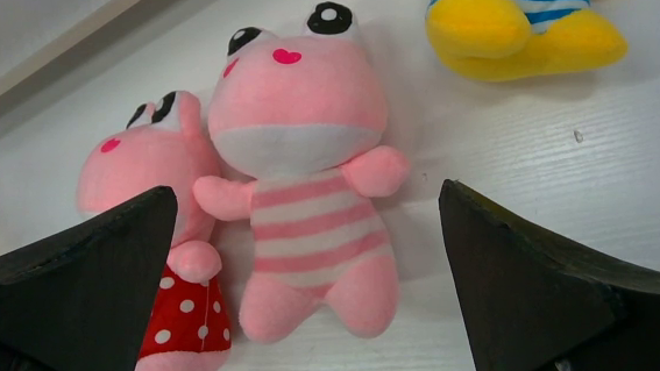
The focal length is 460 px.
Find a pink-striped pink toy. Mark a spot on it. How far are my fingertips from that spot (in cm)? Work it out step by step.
Where the fingertips would meet: at (306, 194), depth ≈ 14.9 cm
Pink-striped pink toy: at (298, 111), depth ≈ 24.0 cm
Ahead = object depth - fingertip depth = 24.0 - 14.9 = 9.1 cm
Right of the fingertips ≈ -0.7 cm
Down from the fingertips ≈ -3.1 cm
Distance = √(ahead² + right² + down²) = √(9.1² + (-0.7)² + (-3.1)²) = 9.6 cm
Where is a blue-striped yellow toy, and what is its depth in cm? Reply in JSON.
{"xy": [510, 15], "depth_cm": 21.4}
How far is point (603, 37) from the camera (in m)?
0.22
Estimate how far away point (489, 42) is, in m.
0.22
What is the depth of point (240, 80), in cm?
25.8
